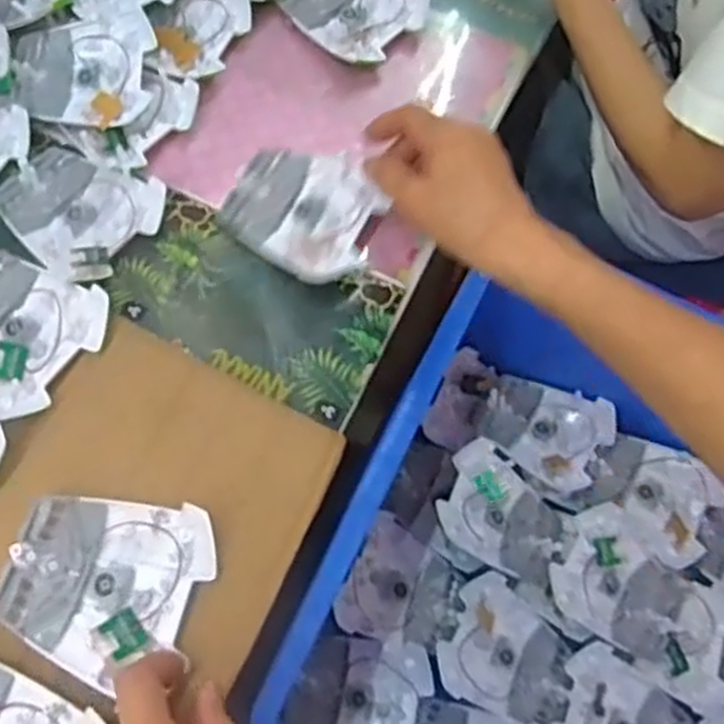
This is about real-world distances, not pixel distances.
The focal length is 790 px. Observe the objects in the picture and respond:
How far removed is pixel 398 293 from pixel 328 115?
16.4 cm

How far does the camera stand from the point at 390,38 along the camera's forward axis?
0.62m

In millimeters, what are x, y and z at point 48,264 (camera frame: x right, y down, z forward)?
(-211, -66, 506)

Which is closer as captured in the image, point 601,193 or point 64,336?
point 64,336

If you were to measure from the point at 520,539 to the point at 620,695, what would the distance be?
134 mm

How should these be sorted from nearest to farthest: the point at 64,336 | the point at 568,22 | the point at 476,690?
the point at 64,336
the point at 568,22
the point at 476,690

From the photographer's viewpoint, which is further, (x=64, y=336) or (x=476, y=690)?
(x=476, y=690)

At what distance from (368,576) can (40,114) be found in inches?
19.07

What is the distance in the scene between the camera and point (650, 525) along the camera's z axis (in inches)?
31.25

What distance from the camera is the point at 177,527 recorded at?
463 millimetres

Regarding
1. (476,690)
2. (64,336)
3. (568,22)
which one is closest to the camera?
(64,336)

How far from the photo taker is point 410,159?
0.52 metres

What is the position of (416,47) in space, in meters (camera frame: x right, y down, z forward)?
(0.046, -0.267, 0.648)

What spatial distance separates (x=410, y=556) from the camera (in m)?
0.77

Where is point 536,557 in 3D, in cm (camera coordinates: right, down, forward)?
(14.1, 15.6, 75.9)

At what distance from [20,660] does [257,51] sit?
46.1 cm

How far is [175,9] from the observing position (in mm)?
610

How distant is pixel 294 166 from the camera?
22.14 inches

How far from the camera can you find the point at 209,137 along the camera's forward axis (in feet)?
1.92

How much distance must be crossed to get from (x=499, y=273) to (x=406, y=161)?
0.10m

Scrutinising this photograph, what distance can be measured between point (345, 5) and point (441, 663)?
0.55 m

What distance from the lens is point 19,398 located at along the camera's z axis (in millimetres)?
477
